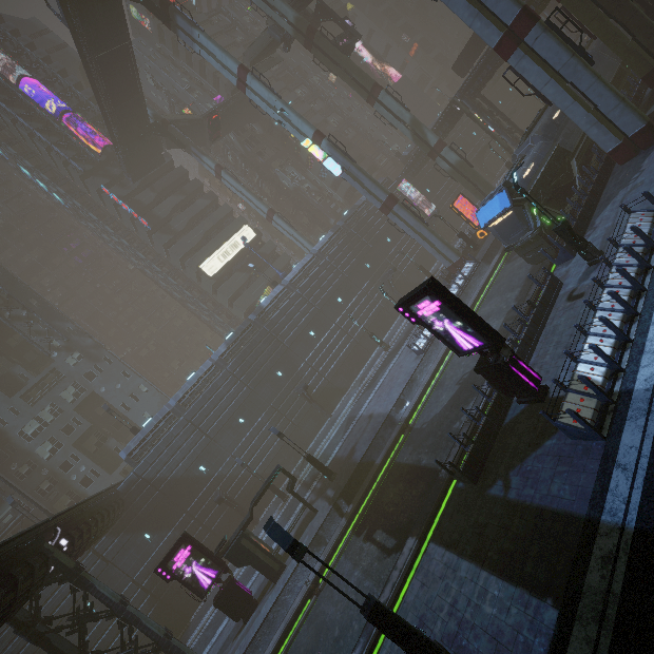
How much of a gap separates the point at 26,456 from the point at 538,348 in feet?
174

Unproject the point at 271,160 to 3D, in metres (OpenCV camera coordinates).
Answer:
(-9.40, -28.48, 57.63)

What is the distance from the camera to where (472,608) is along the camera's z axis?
9087 millimetres

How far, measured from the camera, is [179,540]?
1987cm

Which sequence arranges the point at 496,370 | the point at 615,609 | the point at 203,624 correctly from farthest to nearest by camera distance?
the point at 203,624 > the point at 496,370 > the point at 615,609

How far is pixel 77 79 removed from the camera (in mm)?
52150

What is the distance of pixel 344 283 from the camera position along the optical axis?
4245 cm

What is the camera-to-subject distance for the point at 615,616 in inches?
258

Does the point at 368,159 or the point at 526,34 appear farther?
the point at 368,159

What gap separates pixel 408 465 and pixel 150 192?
5221 centimetres

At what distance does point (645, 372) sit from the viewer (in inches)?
374

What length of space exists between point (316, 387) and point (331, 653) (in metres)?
24.6

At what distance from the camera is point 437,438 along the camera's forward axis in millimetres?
18340

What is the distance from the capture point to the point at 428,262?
155 ft

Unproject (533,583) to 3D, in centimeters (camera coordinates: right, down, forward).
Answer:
(503, 625, 821)

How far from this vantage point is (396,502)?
57.3 feet

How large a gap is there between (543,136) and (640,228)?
13.5m

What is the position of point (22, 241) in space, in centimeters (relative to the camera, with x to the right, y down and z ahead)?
(-6132, -1741, 6881)

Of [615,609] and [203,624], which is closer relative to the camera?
[615,609]

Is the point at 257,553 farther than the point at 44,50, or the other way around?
the point at 44,50

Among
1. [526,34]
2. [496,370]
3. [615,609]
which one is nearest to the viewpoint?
[615,609]

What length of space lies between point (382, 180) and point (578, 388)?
45.7 m

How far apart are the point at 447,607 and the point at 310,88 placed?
77394 mm
